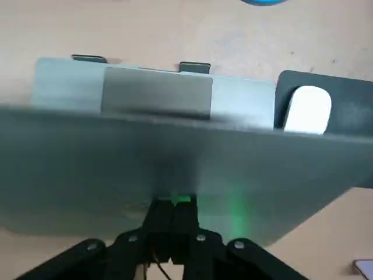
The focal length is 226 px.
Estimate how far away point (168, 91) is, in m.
0.28
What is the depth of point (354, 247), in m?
0.40
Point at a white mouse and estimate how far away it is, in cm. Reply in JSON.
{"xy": [306, 109], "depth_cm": 30.3}
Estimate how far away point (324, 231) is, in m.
0.39
